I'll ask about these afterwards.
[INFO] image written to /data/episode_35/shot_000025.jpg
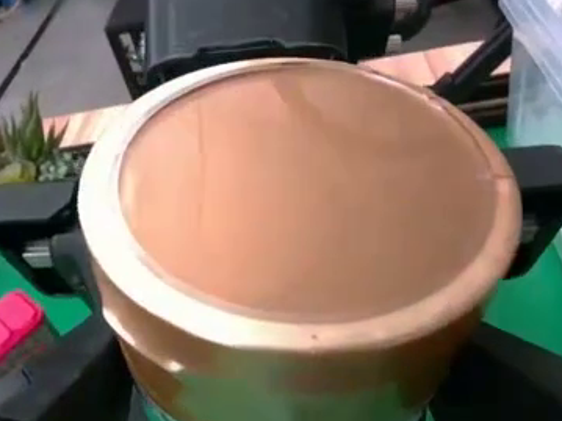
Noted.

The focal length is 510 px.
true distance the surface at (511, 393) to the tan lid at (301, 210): 4.0 centimetres
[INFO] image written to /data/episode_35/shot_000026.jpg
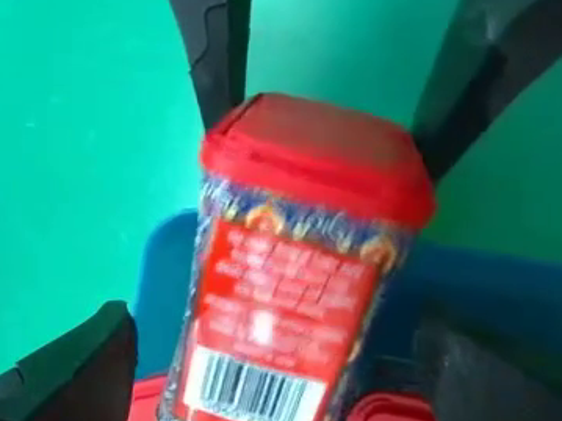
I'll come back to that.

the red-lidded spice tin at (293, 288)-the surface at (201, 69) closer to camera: The red-lidded spice tin at (293, 288)
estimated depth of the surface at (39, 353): 7.5 centimetres
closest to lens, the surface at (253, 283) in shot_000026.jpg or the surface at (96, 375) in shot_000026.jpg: The surface at (96, 375) in shot_000026.jpg
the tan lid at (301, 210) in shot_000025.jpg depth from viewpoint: 7.0 centimetres
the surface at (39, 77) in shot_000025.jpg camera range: 302.6 centimetres
